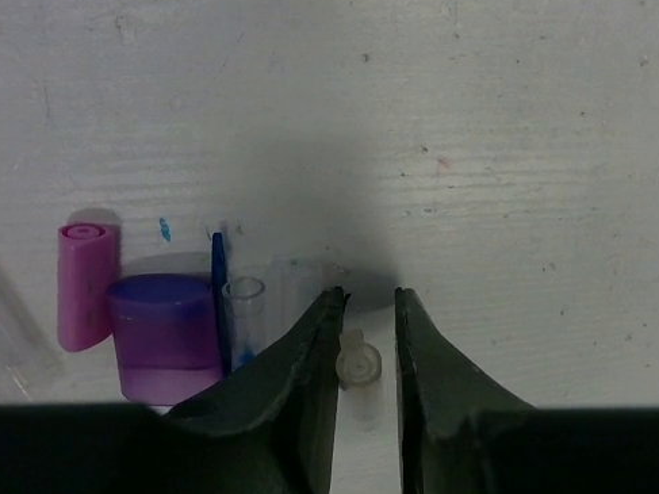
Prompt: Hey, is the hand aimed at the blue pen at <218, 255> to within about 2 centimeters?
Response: No.

